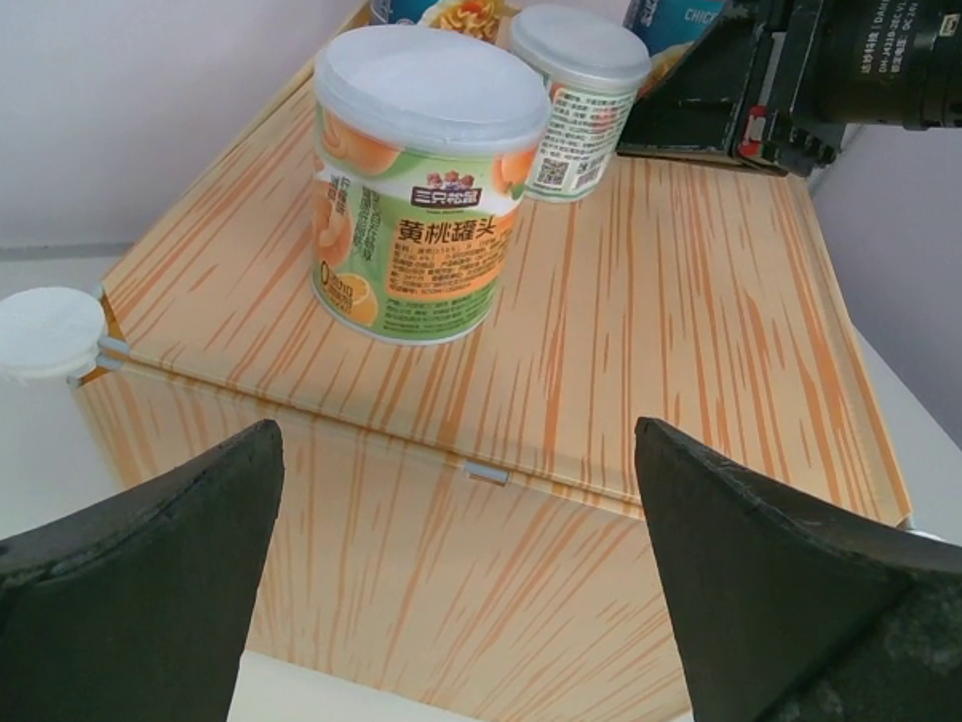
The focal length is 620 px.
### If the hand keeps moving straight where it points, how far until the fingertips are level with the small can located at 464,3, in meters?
About 0.315 m, forward only.

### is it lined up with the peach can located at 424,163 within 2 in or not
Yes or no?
yes

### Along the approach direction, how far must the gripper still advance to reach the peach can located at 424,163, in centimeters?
Close to 7.9 cm.

